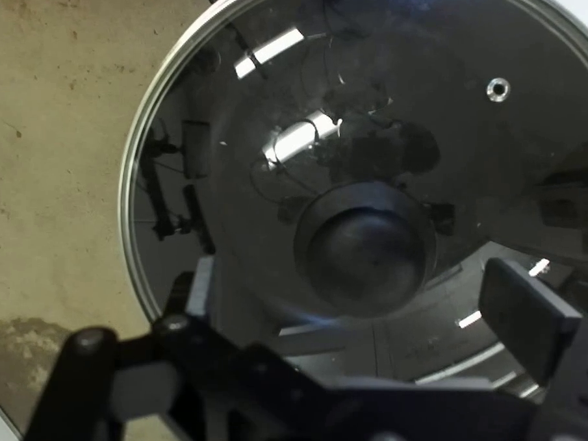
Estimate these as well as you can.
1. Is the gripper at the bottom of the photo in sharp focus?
No, the gripper at the bottom looks blurry.
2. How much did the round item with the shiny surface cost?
Can't tell from the photo
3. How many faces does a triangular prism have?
Five
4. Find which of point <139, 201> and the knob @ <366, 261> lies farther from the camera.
That would be point <139, 201>.
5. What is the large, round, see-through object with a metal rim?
A glass pot lid
